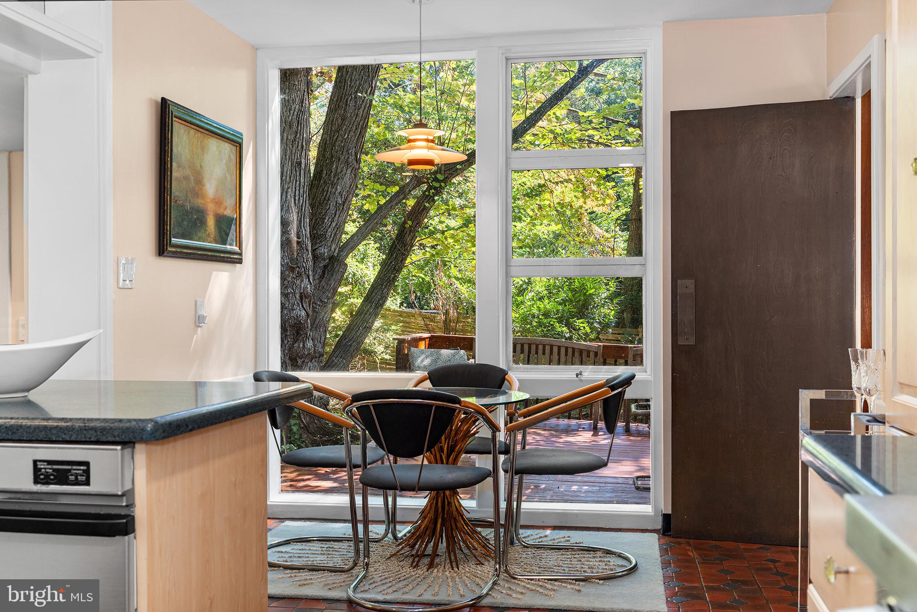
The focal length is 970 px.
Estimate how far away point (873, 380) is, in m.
2.284
